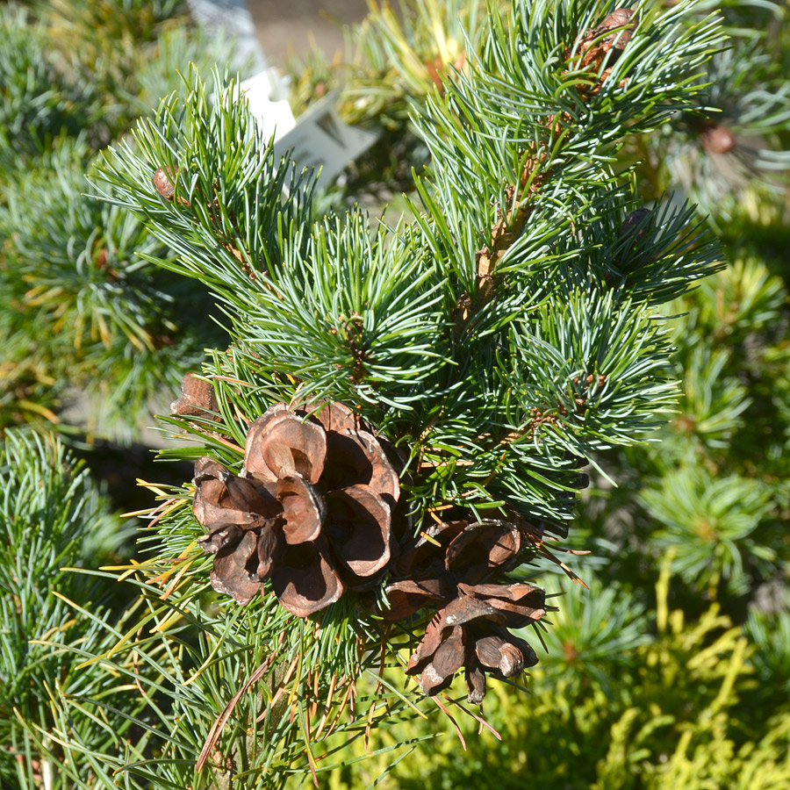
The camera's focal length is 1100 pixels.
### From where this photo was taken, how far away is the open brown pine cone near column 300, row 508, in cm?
28.4 centimeters

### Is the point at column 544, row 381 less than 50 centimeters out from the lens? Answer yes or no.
Yes

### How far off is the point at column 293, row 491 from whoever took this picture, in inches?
11.2 inches

